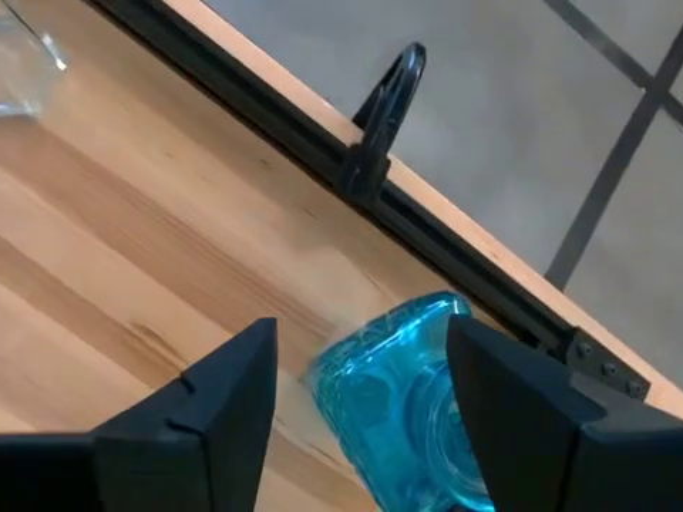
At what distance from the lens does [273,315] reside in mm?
252

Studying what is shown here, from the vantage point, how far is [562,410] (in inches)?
2.53

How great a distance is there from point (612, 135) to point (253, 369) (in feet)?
5.680

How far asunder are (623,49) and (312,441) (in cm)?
182.6

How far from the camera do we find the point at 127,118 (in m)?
0.242

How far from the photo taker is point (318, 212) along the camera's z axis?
267 millimetres

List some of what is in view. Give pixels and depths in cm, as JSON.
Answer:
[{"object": "blue vase", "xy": [411, 406], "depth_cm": 17.5}]

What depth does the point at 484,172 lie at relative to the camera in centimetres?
134.0

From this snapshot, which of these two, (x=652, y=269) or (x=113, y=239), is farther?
(x=652, y=269)

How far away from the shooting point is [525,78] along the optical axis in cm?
143.4

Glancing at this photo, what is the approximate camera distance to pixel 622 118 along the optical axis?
153.5cm

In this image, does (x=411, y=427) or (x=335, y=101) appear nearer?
(x=411, y=427)

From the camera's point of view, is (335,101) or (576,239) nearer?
(335,101)

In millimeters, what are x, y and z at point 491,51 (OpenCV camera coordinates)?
(451, -616, 1407)

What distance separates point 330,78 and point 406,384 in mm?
1172

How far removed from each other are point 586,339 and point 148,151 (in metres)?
0.274

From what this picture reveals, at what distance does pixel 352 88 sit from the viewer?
1.242 metres

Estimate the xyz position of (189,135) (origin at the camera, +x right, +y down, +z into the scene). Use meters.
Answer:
(-0.084, -0.066, 0.251)
